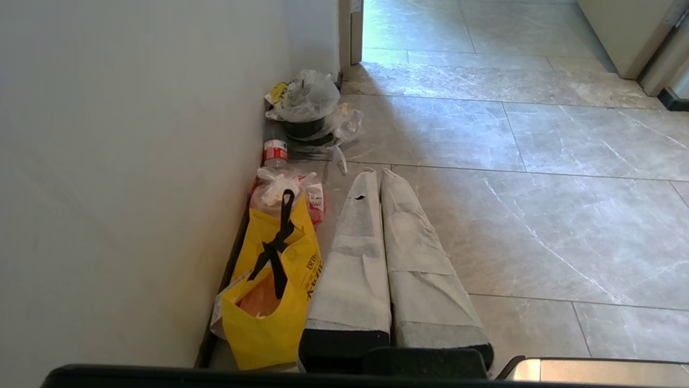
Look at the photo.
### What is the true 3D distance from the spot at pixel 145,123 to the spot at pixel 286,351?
441 mm

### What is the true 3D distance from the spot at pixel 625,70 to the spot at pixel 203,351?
1820 mm

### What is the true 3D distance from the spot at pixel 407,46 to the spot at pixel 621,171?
1027 mm

